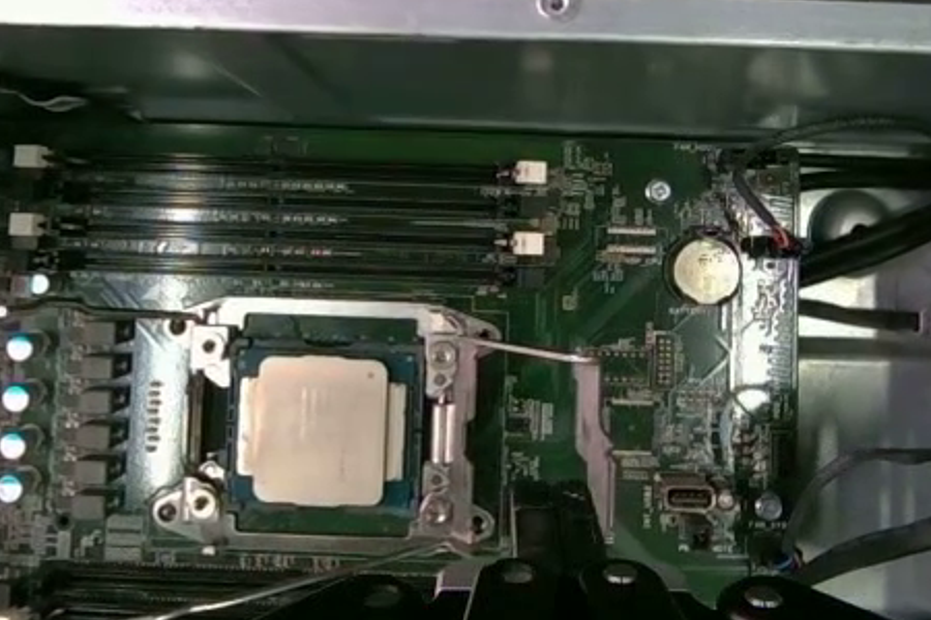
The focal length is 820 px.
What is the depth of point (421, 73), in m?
0.18
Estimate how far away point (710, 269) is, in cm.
24.7
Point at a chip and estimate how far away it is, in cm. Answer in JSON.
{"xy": [321, 430], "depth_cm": 24.0}
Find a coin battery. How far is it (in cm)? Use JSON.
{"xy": [708, 267], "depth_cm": 24.7}
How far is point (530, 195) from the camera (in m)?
0.23
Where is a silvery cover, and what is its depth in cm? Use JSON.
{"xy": [443, 410], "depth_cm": 24.0}
